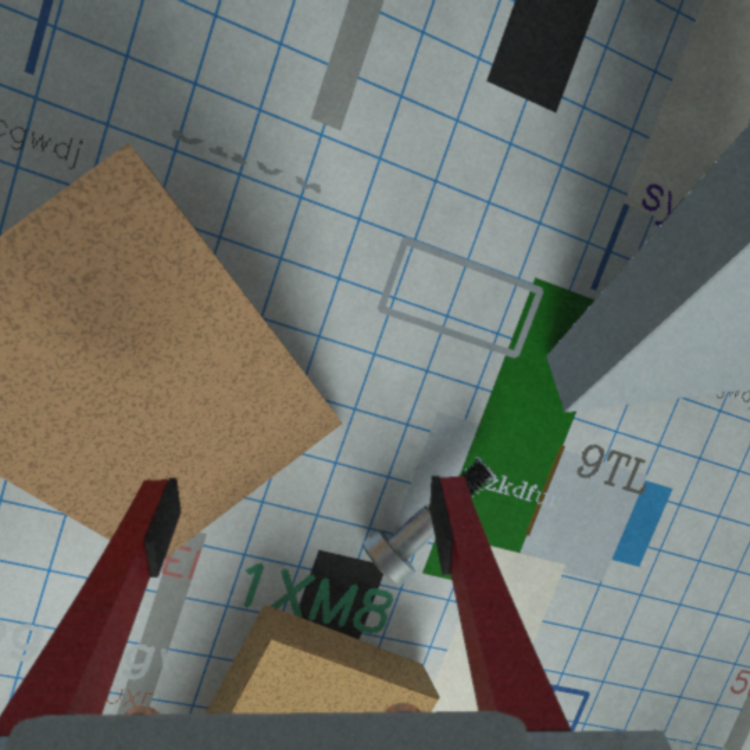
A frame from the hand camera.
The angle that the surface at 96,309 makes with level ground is 31°.
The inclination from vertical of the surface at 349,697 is 90°.
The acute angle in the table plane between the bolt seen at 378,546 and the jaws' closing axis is 41°.
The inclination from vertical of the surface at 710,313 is 38°.
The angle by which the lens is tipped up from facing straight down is 19°.
